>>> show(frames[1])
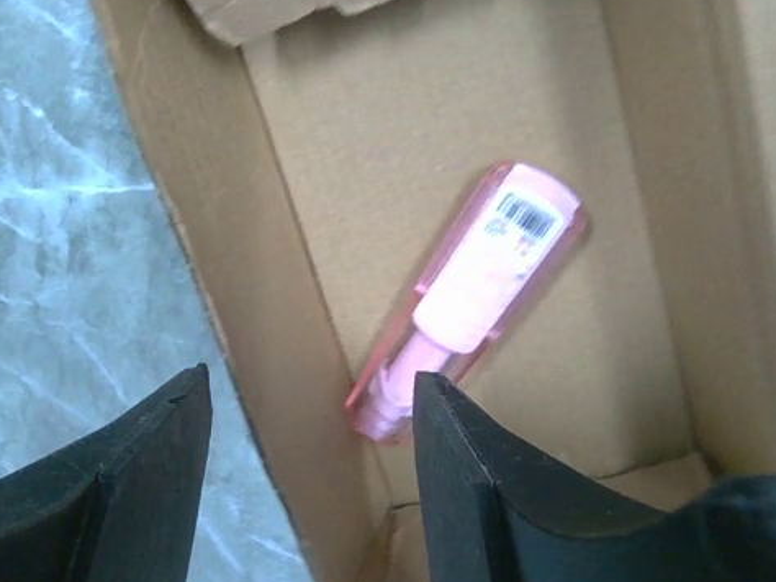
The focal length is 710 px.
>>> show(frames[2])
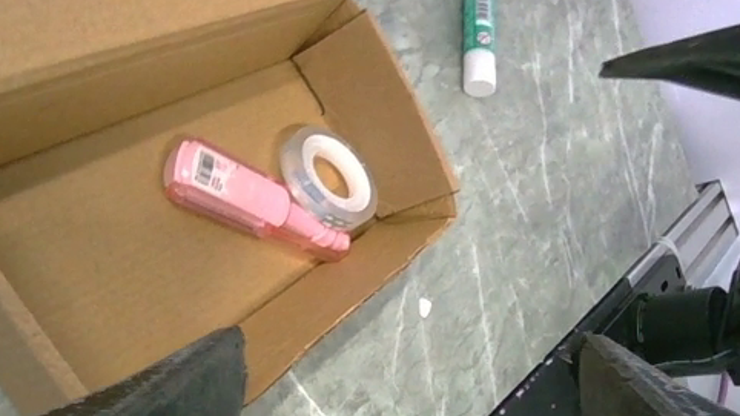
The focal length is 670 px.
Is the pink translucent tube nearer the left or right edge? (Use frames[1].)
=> right
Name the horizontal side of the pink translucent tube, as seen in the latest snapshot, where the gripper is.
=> right
